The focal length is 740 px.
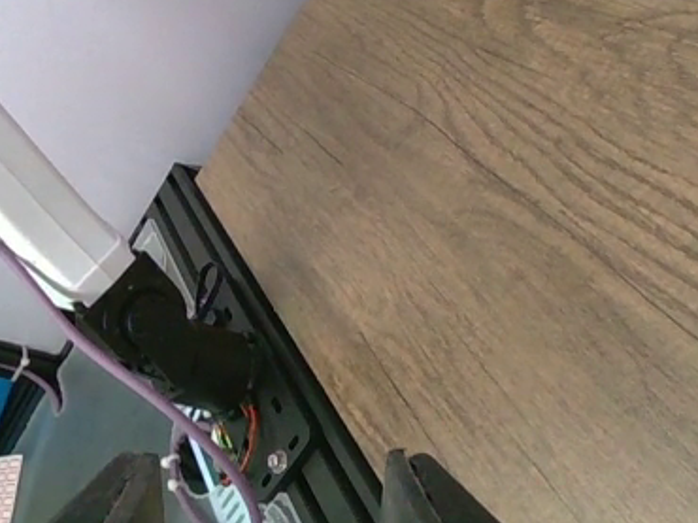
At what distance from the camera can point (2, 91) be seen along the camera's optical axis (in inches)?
26.35

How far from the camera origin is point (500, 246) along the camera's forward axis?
439mm

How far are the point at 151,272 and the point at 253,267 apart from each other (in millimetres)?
142

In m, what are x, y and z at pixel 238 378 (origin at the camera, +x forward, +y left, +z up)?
(0.534, 0.081, -0.085)

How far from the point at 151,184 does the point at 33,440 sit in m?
0.341

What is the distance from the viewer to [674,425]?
0.343 meters

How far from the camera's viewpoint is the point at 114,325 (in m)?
0.463

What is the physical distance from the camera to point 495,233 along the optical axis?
1.457ft

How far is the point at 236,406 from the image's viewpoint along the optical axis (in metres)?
0.544

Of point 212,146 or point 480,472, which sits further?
point 212,146

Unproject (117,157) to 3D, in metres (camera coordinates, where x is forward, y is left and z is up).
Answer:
(0.759, 0.247, 0.111)

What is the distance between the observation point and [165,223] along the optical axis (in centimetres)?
75.9

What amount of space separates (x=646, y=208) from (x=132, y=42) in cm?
51.3

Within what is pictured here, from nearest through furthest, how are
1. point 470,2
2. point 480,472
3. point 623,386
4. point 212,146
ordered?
point 623,386, point 480,472, point 470,2, point 212,146

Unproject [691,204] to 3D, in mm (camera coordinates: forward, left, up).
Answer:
(366, -160, 27)

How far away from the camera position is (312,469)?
494 mm

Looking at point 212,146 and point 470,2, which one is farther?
point 212,146

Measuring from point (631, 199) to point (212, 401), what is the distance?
0.308 meters

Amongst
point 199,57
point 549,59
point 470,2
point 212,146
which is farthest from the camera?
point 212,146

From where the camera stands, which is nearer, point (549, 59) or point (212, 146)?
point (549, 59)

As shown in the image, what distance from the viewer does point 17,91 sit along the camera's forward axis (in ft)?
2.207

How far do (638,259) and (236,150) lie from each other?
41.8cm

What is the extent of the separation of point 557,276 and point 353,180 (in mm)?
195
